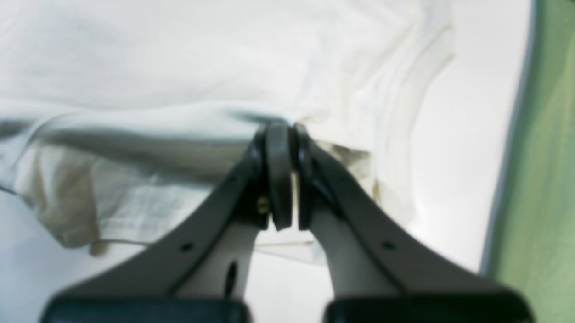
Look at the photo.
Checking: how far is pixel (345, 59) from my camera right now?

About 197 millimeters.

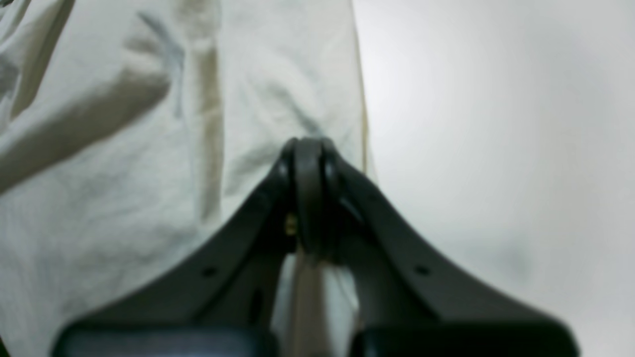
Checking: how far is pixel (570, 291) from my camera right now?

About 113 millimeters.

